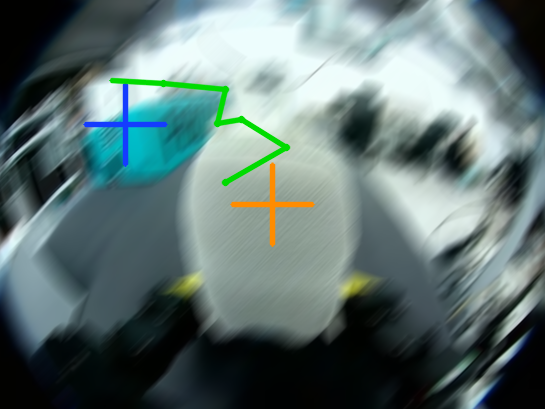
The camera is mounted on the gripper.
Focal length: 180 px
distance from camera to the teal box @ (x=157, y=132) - 27.4 cm
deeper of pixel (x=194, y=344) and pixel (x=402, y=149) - pixel (x=402, y=149)
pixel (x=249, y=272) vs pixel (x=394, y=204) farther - pixel (x=394, y=204)
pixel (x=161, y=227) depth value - 19.2 cm
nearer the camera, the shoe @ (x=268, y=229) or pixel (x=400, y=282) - the shoe @ (x=268, y=229)
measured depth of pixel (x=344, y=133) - 209.4 cm
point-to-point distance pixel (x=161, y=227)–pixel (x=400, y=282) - 26.8 cm
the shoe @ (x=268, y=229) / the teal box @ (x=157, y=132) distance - 34.9 cm
